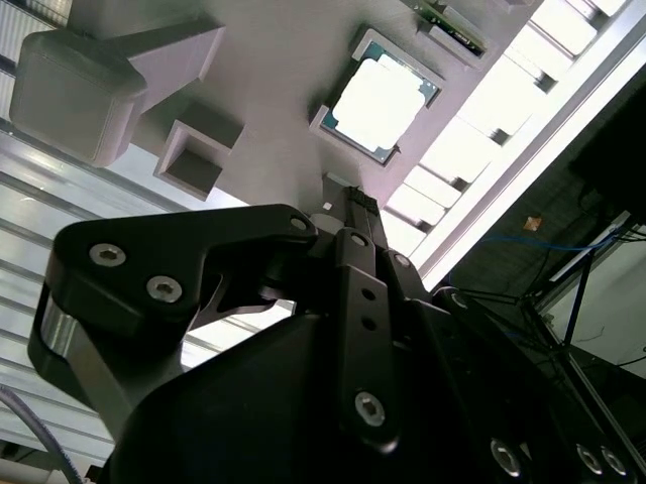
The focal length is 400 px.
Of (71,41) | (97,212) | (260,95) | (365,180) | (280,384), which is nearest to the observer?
(280,384)

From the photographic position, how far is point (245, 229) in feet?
0.34

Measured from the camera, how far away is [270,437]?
0.201ft

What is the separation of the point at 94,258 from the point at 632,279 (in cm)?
149.6

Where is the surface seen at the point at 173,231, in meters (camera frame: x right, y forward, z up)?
(-0.034, 0.090, 0.002)

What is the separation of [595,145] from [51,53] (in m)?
1.29

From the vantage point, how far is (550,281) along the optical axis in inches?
47.38

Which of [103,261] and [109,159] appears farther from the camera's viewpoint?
[109,159]

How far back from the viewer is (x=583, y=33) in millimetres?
229

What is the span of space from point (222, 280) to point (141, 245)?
2.7 cm

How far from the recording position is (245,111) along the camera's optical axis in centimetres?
24.8

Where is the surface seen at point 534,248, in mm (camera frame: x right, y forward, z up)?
(686, 1280, -29)

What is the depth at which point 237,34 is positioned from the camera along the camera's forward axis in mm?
224

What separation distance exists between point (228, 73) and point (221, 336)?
0.22 m

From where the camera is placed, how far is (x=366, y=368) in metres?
0.07

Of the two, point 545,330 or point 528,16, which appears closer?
point 528,16

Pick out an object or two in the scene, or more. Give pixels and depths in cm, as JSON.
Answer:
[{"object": "plate", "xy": [273, 91], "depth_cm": 24.1}, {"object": "cpu", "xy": [379, 102], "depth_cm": 23.0}]

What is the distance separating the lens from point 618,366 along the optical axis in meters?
1.43
